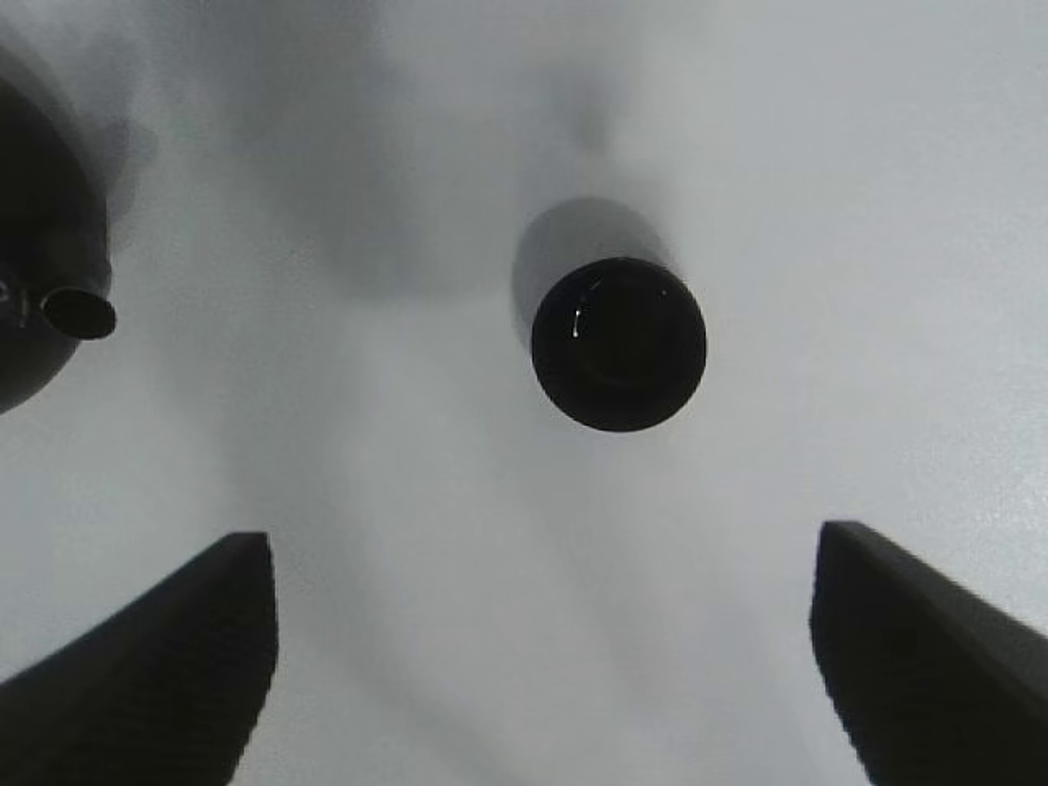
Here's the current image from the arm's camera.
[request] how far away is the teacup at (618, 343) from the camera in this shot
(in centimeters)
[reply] 23.7 centimeters
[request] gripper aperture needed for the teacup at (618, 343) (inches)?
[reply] 1.9 inches
